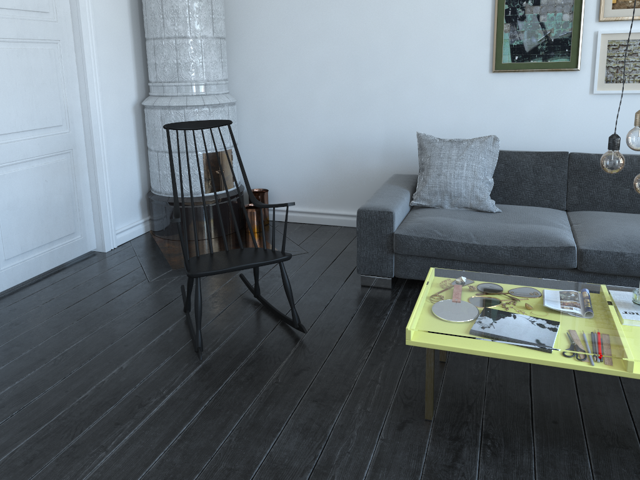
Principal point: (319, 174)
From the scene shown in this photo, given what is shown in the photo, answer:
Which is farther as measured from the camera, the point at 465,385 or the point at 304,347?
the point at 304,347

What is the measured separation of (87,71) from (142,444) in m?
2.59

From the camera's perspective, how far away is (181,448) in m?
1.94

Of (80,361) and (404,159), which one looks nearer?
(80,361)

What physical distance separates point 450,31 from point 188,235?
2445 millimetres

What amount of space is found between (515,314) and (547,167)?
8.46 metres

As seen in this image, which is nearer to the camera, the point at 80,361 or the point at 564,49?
the point at 80,361

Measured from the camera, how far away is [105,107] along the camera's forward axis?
394 cm

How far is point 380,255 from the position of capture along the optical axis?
3.18 meters

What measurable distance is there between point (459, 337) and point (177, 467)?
3.46ft

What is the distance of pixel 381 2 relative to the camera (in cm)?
403

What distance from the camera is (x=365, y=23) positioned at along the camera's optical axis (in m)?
4.10

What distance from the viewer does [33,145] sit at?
3426 mm

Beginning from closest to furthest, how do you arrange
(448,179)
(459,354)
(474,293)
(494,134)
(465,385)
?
1. (465,385)
2. (459,354)
3. (448,179)
4. (494,134)
5. (474,293)

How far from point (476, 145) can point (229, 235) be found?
1.99 m

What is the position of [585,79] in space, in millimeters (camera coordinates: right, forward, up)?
(1783, 3691, 635)

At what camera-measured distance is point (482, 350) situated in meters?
1.85

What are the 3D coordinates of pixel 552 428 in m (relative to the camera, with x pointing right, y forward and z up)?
(0.84, 1.99, -0.92)

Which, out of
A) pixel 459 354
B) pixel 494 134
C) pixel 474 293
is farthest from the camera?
pixel 474 293

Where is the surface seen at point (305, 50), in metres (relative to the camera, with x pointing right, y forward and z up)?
(-0.11, 4.30, 0.97)

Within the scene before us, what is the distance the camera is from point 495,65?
385 cm

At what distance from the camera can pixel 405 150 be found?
13.8 ft

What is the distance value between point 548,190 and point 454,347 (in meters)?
1.96
